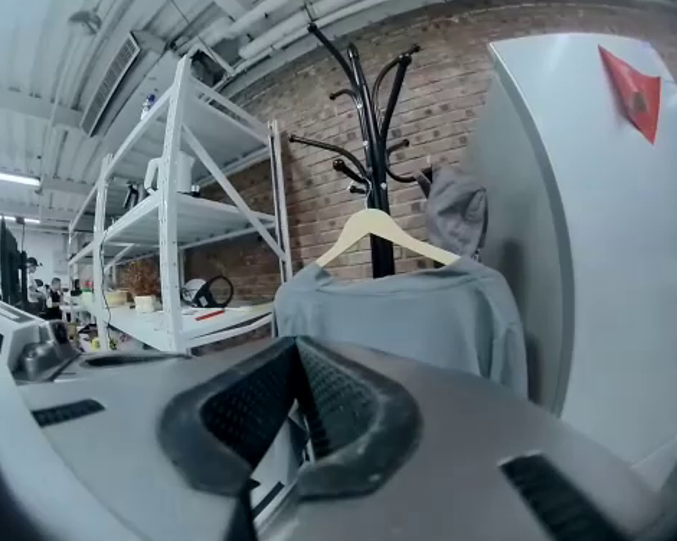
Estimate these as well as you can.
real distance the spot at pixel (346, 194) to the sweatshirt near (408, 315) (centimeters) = 78.0
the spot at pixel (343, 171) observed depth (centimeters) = 38.0
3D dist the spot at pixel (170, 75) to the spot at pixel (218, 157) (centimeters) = 79.3
